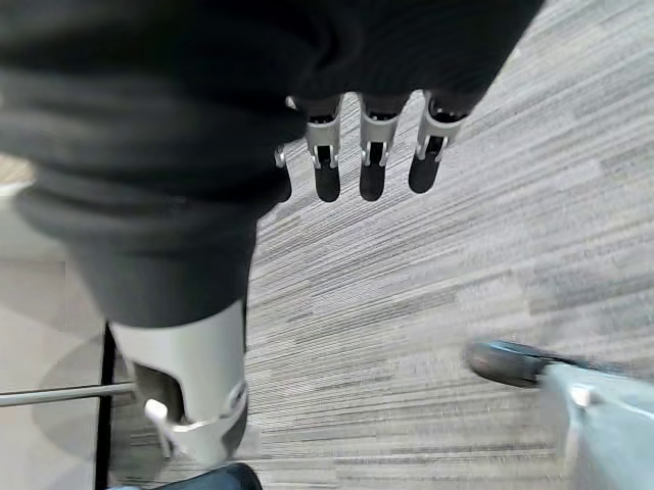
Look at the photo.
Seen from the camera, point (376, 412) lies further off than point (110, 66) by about 23.4 inches.
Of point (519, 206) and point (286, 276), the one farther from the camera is point (286, 276).
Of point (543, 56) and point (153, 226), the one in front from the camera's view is point (153, 226).
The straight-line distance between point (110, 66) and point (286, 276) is 30.8 inches.
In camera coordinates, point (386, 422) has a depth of 24.4 inches.
